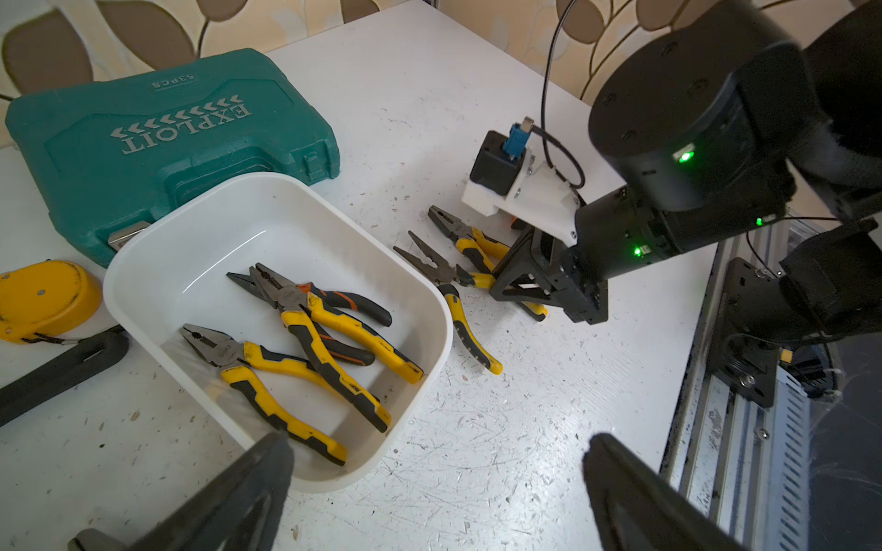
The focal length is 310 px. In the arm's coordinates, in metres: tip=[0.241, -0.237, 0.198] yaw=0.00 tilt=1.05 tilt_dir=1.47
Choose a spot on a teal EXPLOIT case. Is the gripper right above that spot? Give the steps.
Teal EXPLOIT case: at (130, 144)
Spot straight below the gripper: (400, 469)
Gap right in the image: about -0.272 m
Gap up in the image: about 0.241 m
Image right, in the arm's axes = (cos(yaw), sin(yaw)) = (cos(0.00), sin(0.00)) = (1.000, 0.000)
Image up, in the arm's axes = (-sin(yaw), cos(yaw)) = (0.000, 1.000)
Move = gap right * image right + gap up * image up = -0.272 * (1.000, 0.000) + 0.241 * (0.000, 1.000) = (-0.272, 0.241) m
New position = tip + move = (0.241, -0.237) + (-0.272, 0.241) = (-0.031, 0.004) m
Distance to move = sqrt((-0.272)^2 + 0.241^2) = 0.363 m
Lined up (within 0.02 m)? 0.363 >= 0.02, so no
